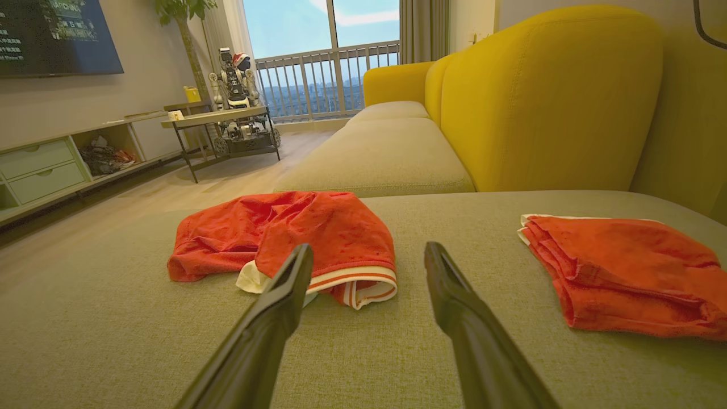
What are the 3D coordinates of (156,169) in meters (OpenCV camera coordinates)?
(-1.984, -0.330, 2.681)

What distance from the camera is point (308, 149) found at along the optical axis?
284.2 centimetres

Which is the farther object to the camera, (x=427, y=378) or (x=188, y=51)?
(x=188, y=51)

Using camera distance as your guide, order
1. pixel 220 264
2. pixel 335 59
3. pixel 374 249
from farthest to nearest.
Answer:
1. pixel 335 59
2. pixel 220 264
3. pixel 374 249

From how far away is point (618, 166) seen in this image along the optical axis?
55.9cm

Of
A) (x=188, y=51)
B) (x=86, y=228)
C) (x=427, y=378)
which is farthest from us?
(x=188, y=51)

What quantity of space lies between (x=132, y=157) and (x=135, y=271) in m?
2.515

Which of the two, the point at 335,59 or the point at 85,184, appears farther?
the point at 335,59

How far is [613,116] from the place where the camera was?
0.524 meters

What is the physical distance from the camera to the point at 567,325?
0.235 meters

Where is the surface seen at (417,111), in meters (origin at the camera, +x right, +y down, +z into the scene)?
(0.357, -0.615, 1.882)

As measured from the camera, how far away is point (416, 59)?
10.887 feet

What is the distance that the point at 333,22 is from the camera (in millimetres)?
3495

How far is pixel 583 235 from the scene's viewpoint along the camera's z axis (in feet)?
0.914

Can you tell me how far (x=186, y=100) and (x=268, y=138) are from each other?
1.110 m

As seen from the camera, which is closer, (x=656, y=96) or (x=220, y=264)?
(x=220, y=264)

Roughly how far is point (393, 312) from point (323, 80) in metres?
3.982

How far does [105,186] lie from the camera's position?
234.3 centimetres

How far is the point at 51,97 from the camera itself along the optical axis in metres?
1.937

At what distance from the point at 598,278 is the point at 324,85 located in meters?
4.022

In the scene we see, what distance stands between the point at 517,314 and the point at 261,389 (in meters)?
0.250

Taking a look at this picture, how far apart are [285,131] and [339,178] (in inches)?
136.18

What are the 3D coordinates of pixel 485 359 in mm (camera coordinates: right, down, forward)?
(29, 37, 67)
